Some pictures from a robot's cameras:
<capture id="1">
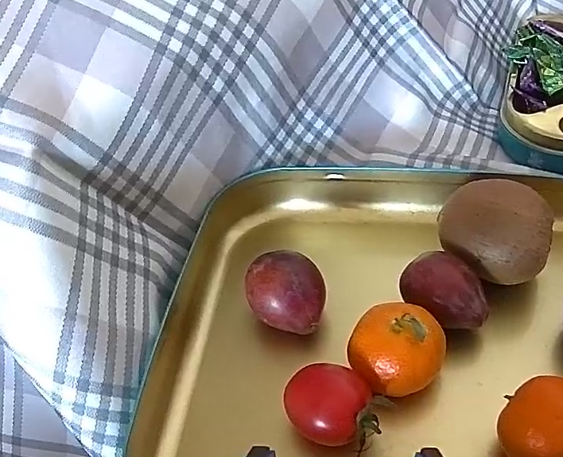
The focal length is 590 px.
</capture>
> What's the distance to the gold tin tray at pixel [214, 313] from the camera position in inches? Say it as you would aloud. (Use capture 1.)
Twelve inches
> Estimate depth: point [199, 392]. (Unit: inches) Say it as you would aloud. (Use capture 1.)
Eleven inches
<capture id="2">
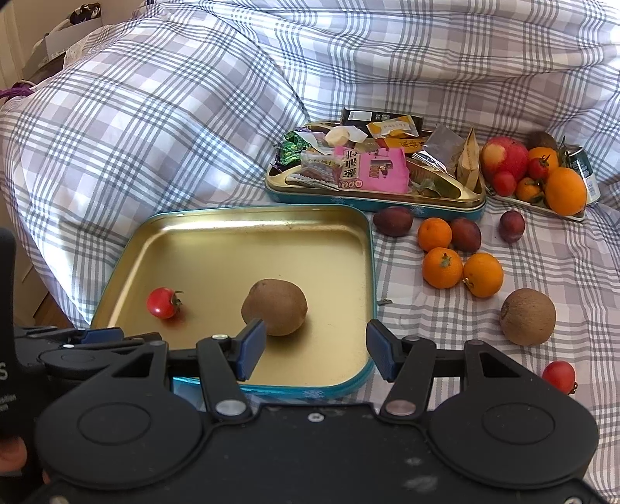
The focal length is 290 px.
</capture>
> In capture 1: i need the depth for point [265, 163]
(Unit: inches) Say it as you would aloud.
Thirteen inches
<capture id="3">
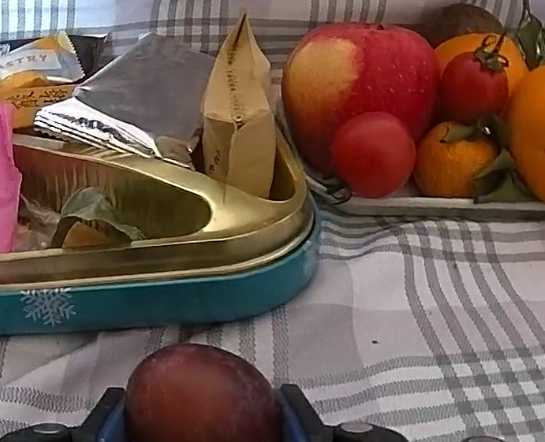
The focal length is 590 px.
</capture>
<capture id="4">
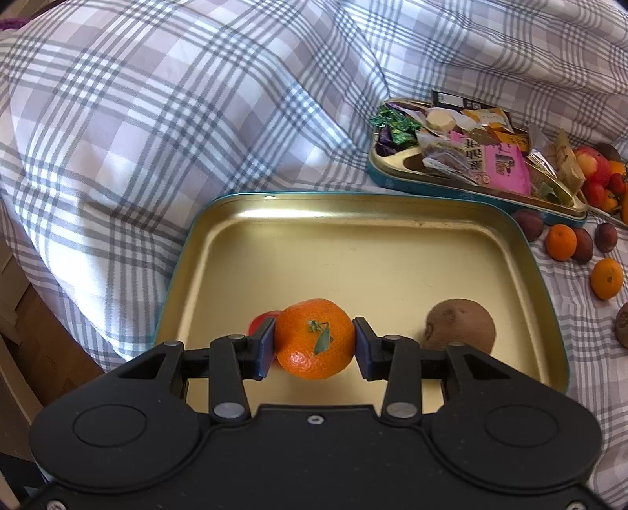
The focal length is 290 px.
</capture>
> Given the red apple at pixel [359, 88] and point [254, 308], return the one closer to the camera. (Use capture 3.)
Point [254, 308]
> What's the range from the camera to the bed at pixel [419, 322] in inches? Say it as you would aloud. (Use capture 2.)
Ten inches
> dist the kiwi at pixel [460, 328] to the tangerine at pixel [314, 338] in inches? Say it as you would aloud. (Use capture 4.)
Four inches
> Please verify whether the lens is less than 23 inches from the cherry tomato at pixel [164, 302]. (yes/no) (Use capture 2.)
Yes
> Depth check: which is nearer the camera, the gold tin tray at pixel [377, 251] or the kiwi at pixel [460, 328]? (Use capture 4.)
The kiwi
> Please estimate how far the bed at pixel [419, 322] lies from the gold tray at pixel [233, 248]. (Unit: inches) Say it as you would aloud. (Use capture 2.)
Nine inches
